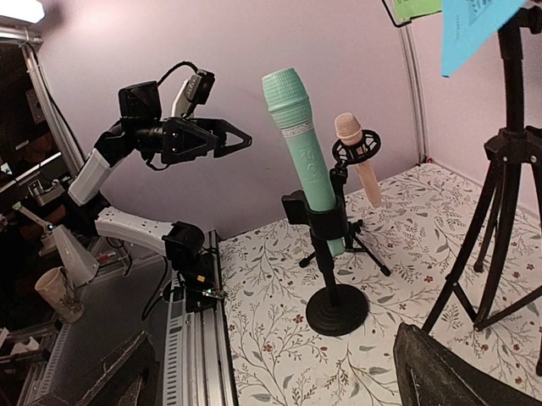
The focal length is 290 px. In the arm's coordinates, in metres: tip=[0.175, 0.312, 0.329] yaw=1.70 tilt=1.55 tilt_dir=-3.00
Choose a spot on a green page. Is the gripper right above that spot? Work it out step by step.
Green page: at (407, 12)
Spot straight below the gripper: below the picture
Error right in the picture: about 0.223 m
Error up in the picture: about 0.317 m
Picture right, in the arm's axes = (cos(yaw), sin(yaw)) = (cos(1.70), sin(1.70)) = (-0.129, 0.992)
Picture up, in the arm's axes = (-sin(yaw), cos(yaw)) = (-0.992, -0.129)
Move = error right * picture right + error up * picture up = 0.223 * (-0.129, 0.992) + 0.317 * (-0.992, -0.129) = (-0.343, 0.180) m
New position = tip + move = (0.175, 0.312) + (-0.343, 0.180) = (-0.168, 0.492) m
Distance to move = sqrt((-0.343)^2 + 0.180^2) = 0.387 m
Lined up (within 0.02 m)? 0.387 >= 0.02, so no
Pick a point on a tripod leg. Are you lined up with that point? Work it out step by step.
Tripod leg: at (494, 172)
Spot straight below the gripper: below the picture
Error right in the picture: about 0.203 m
Error up in the picture: about 0.142 m
Picture right, in the arm's axes = (cos(yaw), sin(yaw)) = (cos(1.70), sin(1.70)) = (-0.129, 0.992)
Picture up, in the arm's axes = (-sin(yaw), cos(yaw)) = (-0.992, -0.129)
Move = error right * picture right + error up * picture up = 0.203 * (-0.129, 0.992) + 0.142 * (-0.992, -0.129) = (-0.167, 0.183) m
New position = tip + move = (0.175, 0.312) + (-0.167, 0.183) = (0.008, 0.495) m
Distance to move = sqrt((-0.167)^2 + 0.183^2) = 0.248 m
Lined up (within 0.02 m)? 0.248 >= 0.02, so no
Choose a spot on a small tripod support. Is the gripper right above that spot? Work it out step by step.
Small tripod support: at (517, 145)
Spot straight below the gripper: below the picture
Error right in the picture: about 0.226 m
Error up in the picture: about 0.134 m
Picture right, in the arm's axes = (cos(yaw), sin(yaw)) = (cos(1.70), sin(1.70)) = (-0.129, 0.992)
Picture up, in the arm's axes = (-sin(yaw), cos(yaw)) = (-0.992, -0.129)
Move = error right * picture right + error up * picture up = 0.226 * (-0.129, 0.992) + 0.134 * (-0.992, -0.129) = (-0.162, 0.207) m
New position = tip + move = (0.175, 0.312) + (-0.162, 0.207) = (0.013, 0.519) m
Distance to move = sqrt((-0.162)^2 + 0.207^2) = 0.263 m
Lined up (within 0.02 m)? 0.263 >= 0.02, so no
